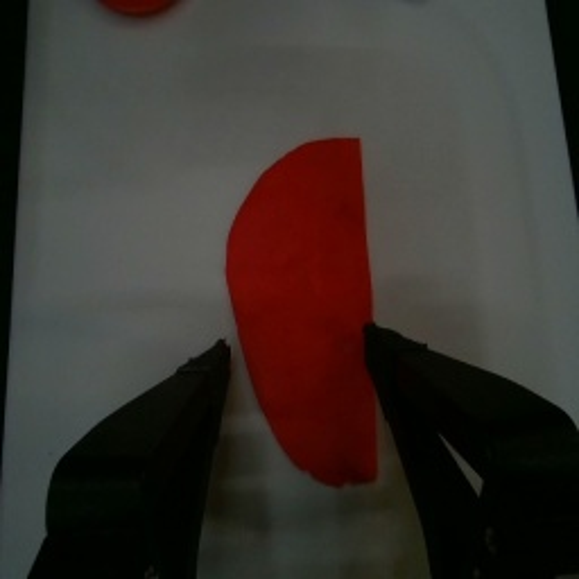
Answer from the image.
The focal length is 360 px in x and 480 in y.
- Estimate the real-world distance between the white board located at (136, 206) and the point at (304, 118).
A) 0.04 metres
B) 0.08 metres
- B
- Could you estimate how far the white board located at (136, 206) is from the camera?
A) 0.16 metres
B) 0.29 metres
- A
- How far is the point at (116, 383) from where the picture was taken?
A) 0.64 metres
B) 0.39 metres
C) 0.15 metres
D) 0.24 metres
- C
- Let me check the distance from the point at (132, 320) to the dough located at (306, 297).
A) 0.08 metres
B) 0.05 metres
- A
- Need depth of the dough located at (306, 297) from the camera.
A) 0.09 metres
B) 0.27 metres
C) 0.15 metres
- C
- From where this photo was taken, how far away is the point at (304, 118)?
A) 0.17 metres
B) 0.30 metres
C) 0.10 metres
- A
- I want to know how far the point at (105, 295) is from the point at (258, 295).
A) 0.07 metres
B) 0.04 metres
- A
- what depth is the point at (44, 213) at
A) 0.59 metres
B) 0.30 metres
C) 0.15 metres
- C
